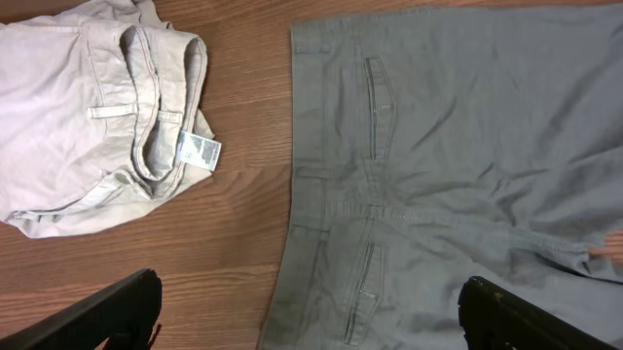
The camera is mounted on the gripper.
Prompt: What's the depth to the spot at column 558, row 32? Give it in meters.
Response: 0.403 m

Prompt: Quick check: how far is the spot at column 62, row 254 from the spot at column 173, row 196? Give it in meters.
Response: 0.175 m

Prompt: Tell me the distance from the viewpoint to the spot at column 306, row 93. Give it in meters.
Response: 0.417 m

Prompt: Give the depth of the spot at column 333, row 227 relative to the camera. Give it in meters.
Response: 0.405 m

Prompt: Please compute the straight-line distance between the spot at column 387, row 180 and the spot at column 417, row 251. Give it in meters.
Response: 0.096 m

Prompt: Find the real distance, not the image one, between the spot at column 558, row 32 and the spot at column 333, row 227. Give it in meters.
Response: 0.384 m

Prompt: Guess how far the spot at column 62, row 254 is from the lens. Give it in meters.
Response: 0.421 m

